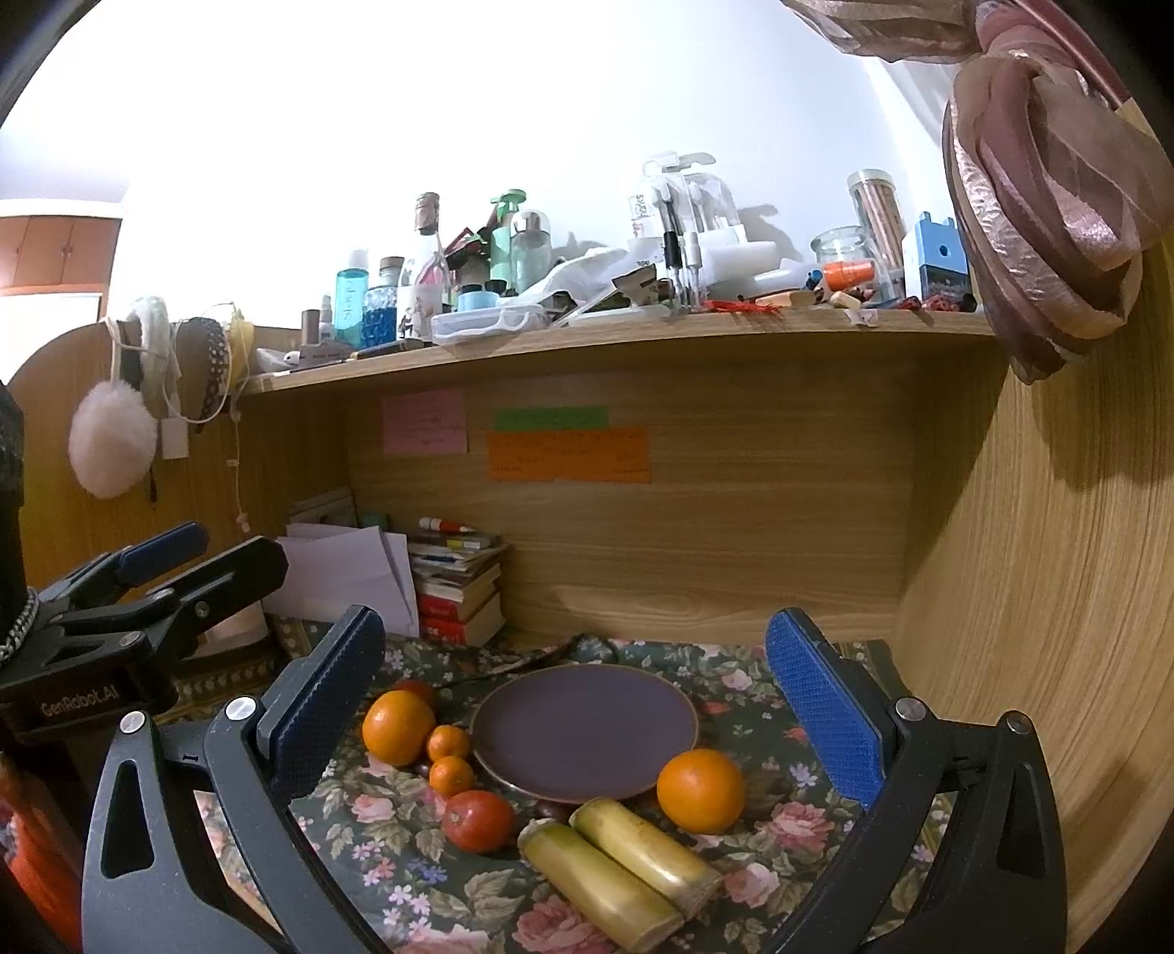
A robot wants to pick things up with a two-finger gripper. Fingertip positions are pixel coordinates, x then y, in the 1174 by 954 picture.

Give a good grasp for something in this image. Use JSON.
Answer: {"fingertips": [[646, 806], [749, 784]]}

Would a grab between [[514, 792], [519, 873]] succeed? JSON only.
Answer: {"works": false, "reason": "slips"}

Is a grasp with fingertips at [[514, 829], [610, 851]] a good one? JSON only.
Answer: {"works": false, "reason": "finger_hits_object"}

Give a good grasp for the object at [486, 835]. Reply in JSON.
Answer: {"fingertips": [[429, 832], [531, 826]]}

